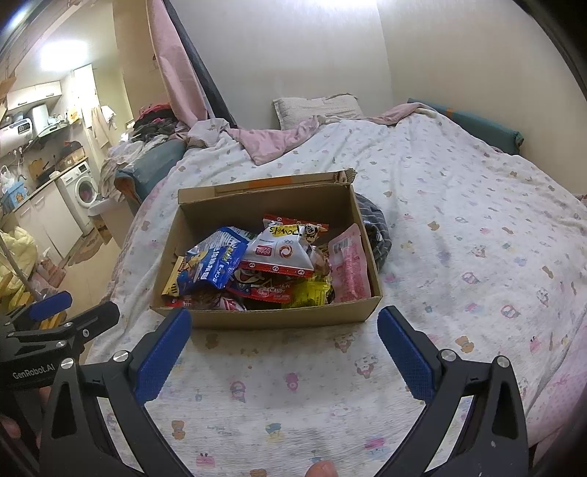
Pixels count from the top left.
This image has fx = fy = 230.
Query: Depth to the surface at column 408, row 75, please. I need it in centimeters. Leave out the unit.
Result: 110.6
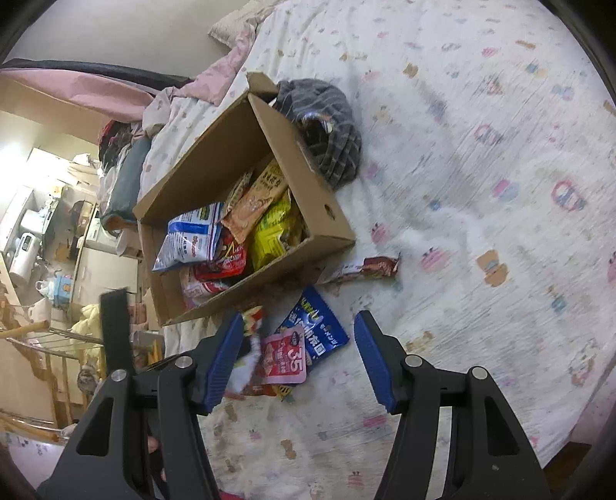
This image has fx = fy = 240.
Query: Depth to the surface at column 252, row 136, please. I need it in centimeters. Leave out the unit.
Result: 27.3
